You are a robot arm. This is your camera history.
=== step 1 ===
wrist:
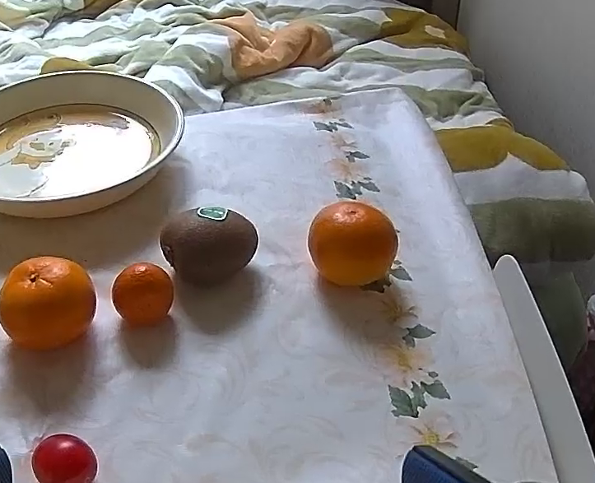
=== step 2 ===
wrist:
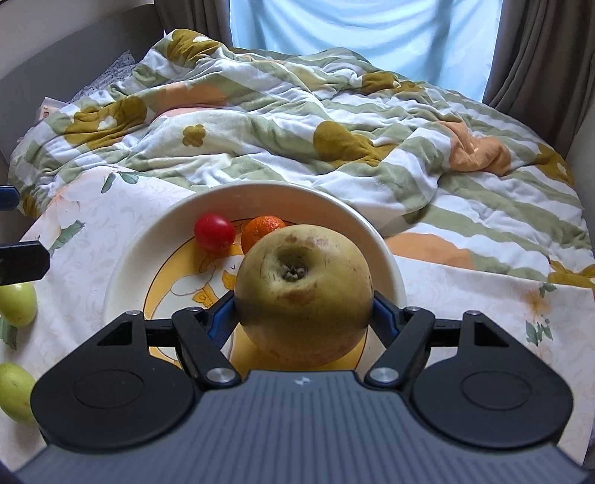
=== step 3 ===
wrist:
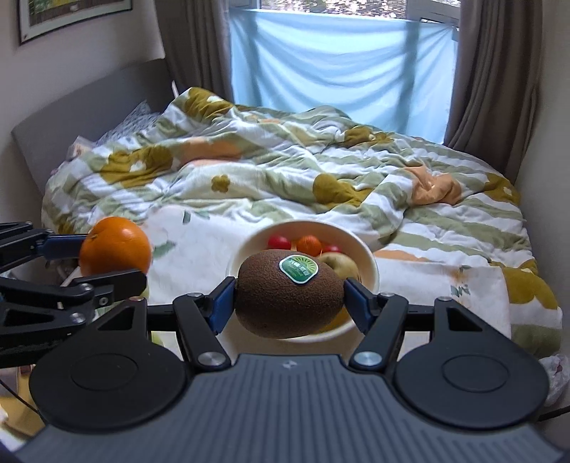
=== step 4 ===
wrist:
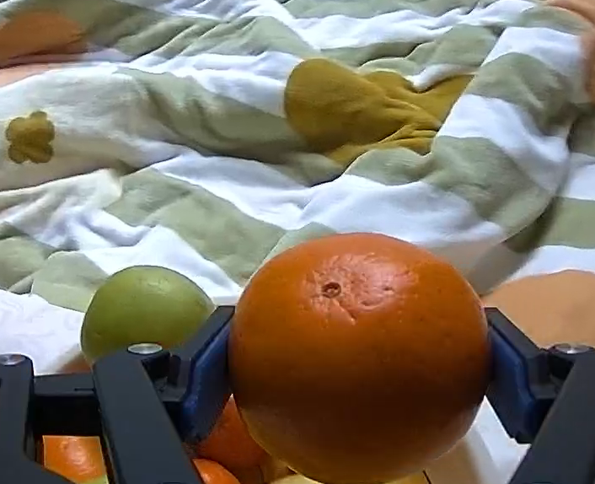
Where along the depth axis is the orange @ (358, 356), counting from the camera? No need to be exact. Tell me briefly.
Maybe 0.11 m.
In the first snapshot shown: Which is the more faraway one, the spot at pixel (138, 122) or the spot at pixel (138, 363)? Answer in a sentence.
It would be the spot at pixel (138, 122).
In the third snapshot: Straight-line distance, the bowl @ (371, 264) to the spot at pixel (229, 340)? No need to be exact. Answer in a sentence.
My estimate is 0.21 m.
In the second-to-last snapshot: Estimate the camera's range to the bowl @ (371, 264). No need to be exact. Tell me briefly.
0.34 m from the camera.
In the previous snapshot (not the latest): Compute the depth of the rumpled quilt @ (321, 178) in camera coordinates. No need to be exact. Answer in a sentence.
It's roughly 0.78 m from the lens.
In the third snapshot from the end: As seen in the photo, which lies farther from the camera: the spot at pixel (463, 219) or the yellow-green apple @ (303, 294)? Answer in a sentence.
It's the spot at pixel (463, 219).
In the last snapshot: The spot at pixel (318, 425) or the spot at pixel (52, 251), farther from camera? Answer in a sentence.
I think the spot at pixel (52, 251).
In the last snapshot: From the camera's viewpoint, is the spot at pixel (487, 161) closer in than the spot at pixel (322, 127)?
Yes
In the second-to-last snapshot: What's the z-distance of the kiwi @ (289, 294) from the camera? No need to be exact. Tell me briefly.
About 0.11 m from the camera.
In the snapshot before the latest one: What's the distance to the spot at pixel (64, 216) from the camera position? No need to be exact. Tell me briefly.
0.76 m, roughly.
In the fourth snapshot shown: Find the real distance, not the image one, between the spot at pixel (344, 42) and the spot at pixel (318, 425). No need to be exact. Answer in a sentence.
It's about 0.68 m.
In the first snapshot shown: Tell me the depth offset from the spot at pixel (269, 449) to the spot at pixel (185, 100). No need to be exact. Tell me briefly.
Something like 0.53 m.
